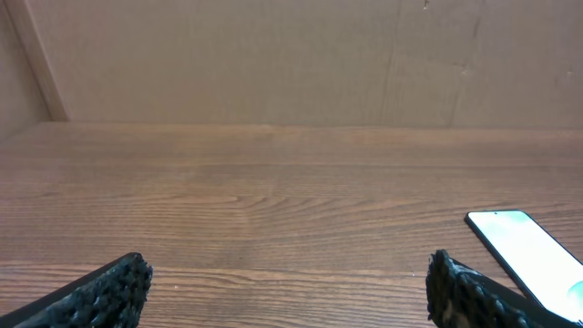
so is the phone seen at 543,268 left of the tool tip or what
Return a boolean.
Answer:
false
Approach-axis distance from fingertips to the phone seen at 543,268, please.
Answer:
roughly 15 centimeters
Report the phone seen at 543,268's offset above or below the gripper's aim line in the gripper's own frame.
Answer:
15 centimeters down
